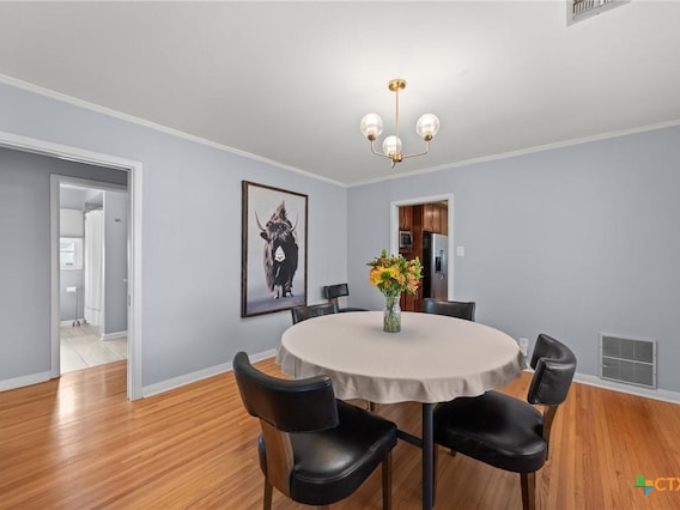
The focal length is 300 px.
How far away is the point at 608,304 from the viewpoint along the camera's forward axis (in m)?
2.82

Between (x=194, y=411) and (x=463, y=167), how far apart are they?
3.81 metres

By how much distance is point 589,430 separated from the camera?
2.15 meters

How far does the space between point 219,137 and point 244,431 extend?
2.65 metres

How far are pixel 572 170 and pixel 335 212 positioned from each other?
3.02m

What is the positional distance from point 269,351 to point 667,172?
14.5ft

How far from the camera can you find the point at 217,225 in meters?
3.29

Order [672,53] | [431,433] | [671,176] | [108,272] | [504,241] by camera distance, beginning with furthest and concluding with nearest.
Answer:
[108,272]
[504,241]
[671,176]
[672,53]
[431,433]

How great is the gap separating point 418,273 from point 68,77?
2.64 meters

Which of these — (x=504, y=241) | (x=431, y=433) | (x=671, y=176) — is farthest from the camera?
(x=504, y=241)

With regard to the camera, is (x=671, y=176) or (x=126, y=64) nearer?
(x=126, y=64)

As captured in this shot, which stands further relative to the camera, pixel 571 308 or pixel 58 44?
pixel 571 308

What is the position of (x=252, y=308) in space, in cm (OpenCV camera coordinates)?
(-102, 63, 361)

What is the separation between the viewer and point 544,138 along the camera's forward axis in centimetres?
295

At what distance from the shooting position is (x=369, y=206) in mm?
4696

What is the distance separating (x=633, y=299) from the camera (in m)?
2.70

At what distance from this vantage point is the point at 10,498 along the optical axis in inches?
64.1

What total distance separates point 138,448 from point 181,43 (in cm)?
250

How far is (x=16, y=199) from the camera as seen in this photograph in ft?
9.85

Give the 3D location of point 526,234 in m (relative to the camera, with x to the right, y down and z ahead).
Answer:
(2.07, -0.23, 3.29)

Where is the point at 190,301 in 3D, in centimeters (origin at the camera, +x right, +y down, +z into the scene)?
(-147, 46, 308)

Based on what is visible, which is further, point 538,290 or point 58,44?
point 538,290

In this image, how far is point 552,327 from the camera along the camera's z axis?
310cm
